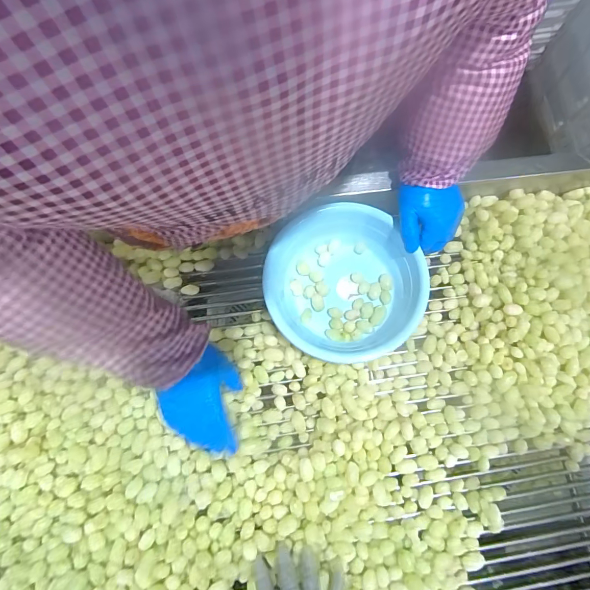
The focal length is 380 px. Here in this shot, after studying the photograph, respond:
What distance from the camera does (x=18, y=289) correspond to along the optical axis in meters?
0.340

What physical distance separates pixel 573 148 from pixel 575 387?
0.698 m

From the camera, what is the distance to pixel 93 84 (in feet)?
0.473

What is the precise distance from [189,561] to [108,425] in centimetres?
19.6

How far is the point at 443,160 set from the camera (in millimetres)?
431

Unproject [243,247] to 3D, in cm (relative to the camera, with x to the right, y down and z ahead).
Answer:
(-7.8, -7.7, 60.0)

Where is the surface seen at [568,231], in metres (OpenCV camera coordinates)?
(0.430, -0.099, 0.549)

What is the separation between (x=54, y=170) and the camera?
0.168 m

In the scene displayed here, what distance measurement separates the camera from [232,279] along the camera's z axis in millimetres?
617

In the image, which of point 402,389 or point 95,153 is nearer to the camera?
point 95,153

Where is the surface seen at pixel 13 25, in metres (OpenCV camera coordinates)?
(-0.088, -0.086, 0.122)

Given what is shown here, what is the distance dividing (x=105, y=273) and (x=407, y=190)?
37.2 cm

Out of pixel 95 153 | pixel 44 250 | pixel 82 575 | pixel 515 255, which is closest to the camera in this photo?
pixel 95 153

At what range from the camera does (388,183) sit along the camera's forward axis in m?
0.523

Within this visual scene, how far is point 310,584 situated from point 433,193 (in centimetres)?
49.6

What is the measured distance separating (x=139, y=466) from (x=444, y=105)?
22.72 inches

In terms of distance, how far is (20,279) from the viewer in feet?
1.114

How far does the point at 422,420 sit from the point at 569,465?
0.213 metres

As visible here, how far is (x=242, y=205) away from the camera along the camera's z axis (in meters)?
0.389

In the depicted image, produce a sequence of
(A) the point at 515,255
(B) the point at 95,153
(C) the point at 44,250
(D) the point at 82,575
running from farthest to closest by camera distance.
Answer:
(A) the point at 515,255, (D) the point at 82,575, (C) the point at 44,250, (B) the point at 95,153

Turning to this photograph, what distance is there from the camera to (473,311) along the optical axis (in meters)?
0.564

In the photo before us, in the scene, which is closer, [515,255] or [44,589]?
[44,589]

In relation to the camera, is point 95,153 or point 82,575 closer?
point 95,153
